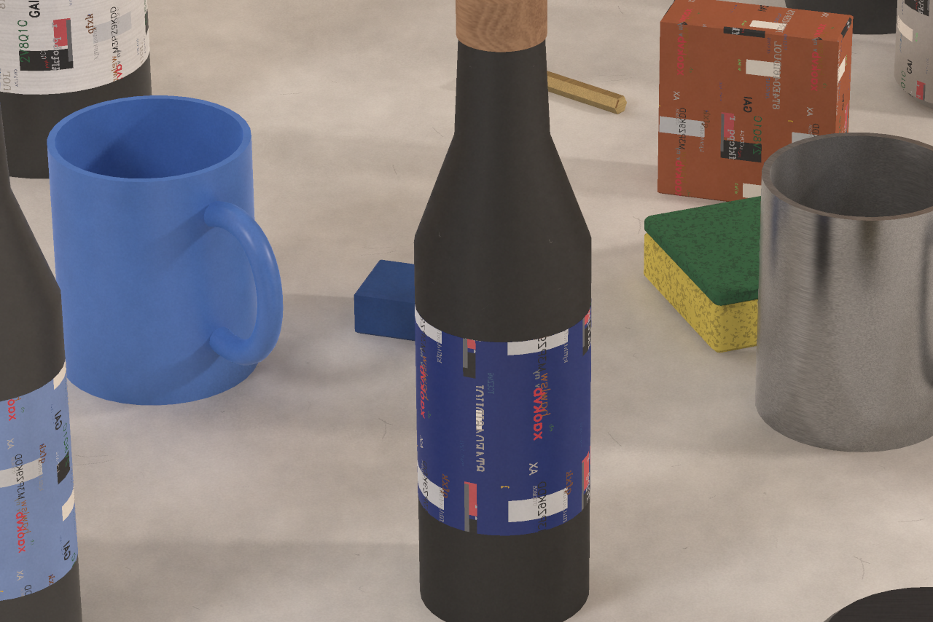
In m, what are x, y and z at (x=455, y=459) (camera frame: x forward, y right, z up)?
(1.321, -0.004, -0.050)

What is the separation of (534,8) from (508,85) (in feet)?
0.089

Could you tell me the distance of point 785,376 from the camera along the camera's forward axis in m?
1.458

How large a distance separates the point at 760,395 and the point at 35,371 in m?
0.331

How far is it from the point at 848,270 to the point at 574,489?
15.6 cm

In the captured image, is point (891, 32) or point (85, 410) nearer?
point (85, 410)

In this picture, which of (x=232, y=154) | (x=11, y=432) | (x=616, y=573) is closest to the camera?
(x=11, y=432)

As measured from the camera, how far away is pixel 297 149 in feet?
5.570

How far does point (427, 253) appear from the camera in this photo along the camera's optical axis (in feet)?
4.252

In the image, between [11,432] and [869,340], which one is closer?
[11,432]

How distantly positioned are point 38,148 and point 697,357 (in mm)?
321

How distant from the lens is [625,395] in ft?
4.917

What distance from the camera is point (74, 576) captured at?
131.7 centimetres

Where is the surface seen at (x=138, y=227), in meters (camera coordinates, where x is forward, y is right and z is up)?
(1.459, -0.123, 0.031)

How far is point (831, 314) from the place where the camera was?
1.433 meters

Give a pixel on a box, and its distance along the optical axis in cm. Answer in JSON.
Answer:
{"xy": [745, 91], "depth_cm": 162.1}

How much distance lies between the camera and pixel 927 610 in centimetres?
129.3

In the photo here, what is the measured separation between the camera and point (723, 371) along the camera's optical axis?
4.969 ft
